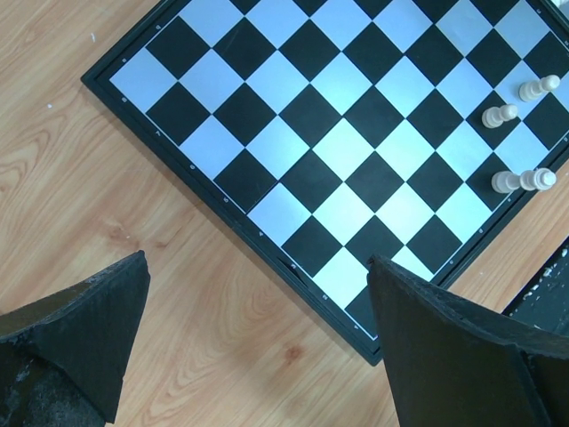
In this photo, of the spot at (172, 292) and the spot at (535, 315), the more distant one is the spot at (535, 315).
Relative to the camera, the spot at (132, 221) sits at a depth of 30.0 centimeters.
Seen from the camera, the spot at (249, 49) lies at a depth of 29.2 centimeters.
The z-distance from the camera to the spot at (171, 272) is 30.5 centimeters.
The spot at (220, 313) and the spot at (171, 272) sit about 5.2 centimeters from each other.
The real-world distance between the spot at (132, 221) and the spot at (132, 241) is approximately 1.6 centimeters.
